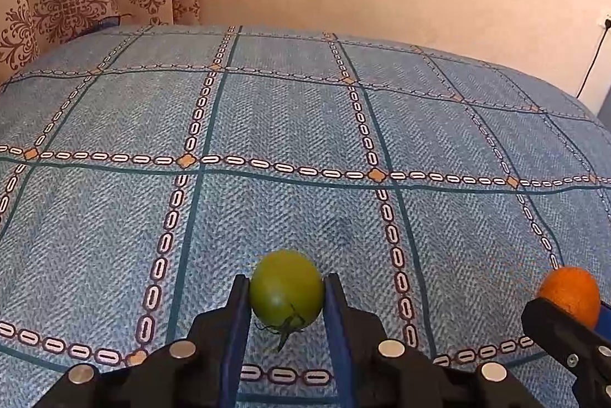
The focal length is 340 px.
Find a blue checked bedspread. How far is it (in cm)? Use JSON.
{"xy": [290, 141], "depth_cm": 24.0}
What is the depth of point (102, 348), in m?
0.13
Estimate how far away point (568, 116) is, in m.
0.34
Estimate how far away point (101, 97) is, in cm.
25.5
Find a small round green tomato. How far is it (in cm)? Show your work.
Position in the image: (286, 288)
Endpoints: (264, 255), (306, 326)
Span in pixels = √((306 - 264)² + (326 - 255)²) = 82 px
Real span ≈ 2.8 cm
Distance from the camera = focal length · real span / span in pixels = 340 · 2.8 / 82 = 11.6 cm
